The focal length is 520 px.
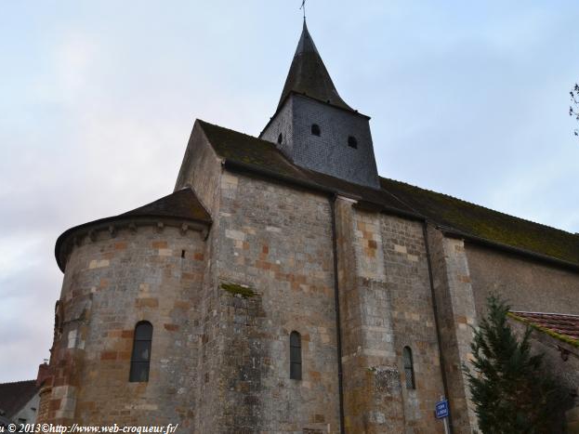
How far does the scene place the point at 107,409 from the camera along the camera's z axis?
11.6 meters

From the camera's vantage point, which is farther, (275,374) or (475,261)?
(475,261)

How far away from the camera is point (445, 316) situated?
581 inches

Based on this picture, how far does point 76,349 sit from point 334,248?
7.12m

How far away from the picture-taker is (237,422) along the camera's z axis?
10.9 meters

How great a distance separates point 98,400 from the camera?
11.7 metres

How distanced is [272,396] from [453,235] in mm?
7591

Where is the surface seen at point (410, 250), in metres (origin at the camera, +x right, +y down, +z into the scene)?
(3.64, 1.01, 15.70)

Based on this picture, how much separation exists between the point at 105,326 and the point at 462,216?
45.0 ft

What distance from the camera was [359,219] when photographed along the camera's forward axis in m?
14.7

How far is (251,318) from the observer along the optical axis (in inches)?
478

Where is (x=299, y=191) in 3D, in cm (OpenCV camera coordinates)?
(29, -72, 1489)

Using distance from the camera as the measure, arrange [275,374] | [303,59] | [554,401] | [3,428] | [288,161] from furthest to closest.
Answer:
[303,59] > [288,161] > [275,374] > [554,401] > [3,428]

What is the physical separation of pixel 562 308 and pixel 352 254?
8.66 m

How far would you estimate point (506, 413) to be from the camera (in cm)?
873

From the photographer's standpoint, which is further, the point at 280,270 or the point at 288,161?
the point at 288,161

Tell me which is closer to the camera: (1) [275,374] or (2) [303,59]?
(1) [275,374]

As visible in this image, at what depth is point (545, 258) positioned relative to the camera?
59.3 feet

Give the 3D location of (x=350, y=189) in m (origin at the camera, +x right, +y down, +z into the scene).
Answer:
(2.02, -0.92, 17.10)

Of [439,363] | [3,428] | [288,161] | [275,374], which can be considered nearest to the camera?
[3,428]

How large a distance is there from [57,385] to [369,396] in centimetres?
718

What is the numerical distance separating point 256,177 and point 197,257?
276 cm

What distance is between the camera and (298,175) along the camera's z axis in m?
15.6
